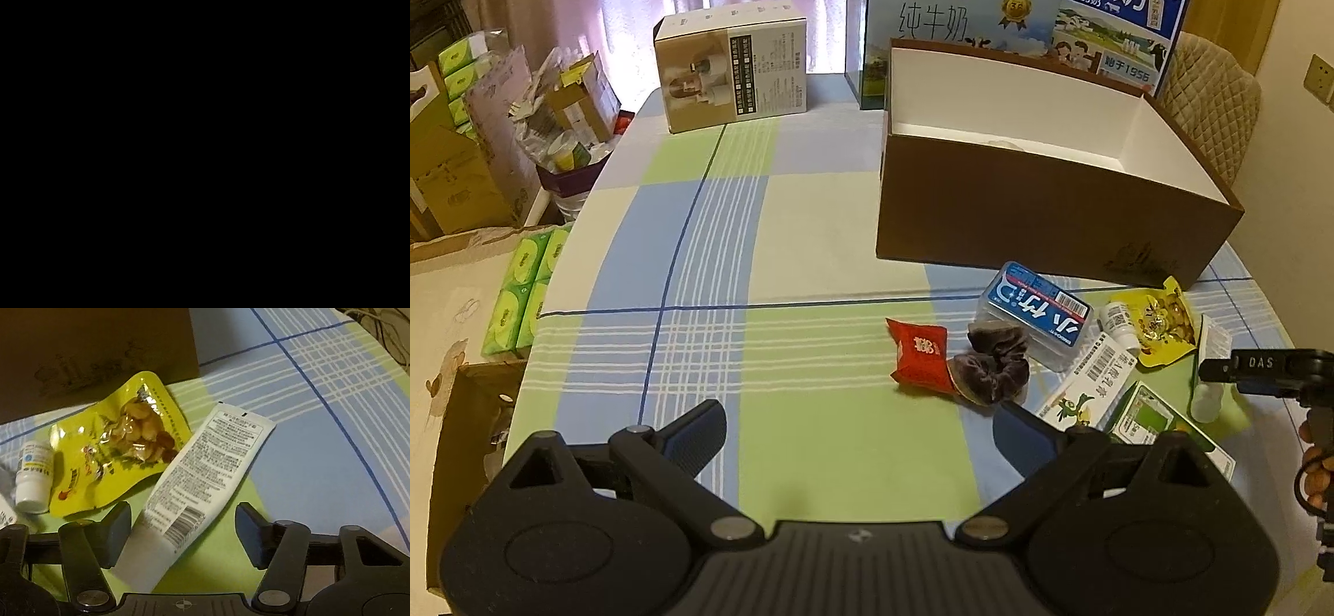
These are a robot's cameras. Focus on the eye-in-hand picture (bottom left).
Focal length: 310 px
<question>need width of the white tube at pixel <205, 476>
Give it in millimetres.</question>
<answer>About 41 mm across.</answer>
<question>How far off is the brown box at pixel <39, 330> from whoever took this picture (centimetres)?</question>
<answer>Roughly 18.0 cm.</answer>
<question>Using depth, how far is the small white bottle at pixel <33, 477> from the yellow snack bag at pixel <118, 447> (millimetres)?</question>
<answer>Roughly 63 mm in a straight line.</answer>
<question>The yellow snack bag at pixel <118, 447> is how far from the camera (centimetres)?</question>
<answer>Close to 20.3 cm.</answer>
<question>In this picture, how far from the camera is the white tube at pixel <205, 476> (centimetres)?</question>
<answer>Around 18.5 cm.</answer>
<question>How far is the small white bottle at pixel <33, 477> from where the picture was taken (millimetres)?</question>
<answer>The depth is 190 mm.</answer>
